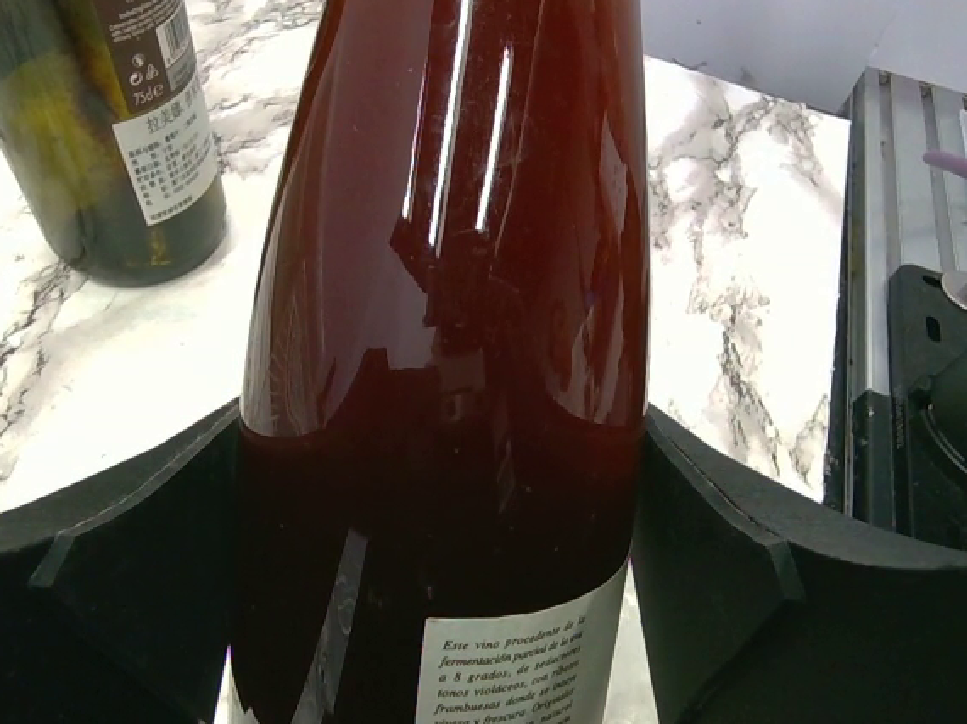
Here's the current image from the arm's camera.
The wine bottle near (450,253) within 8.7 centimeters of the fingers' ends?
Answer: yes
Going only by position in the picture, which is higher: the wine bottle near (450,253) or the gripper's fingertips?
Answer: the wine bottle near (450,253)
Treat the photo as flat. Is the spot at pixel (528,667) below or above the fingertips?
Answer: below
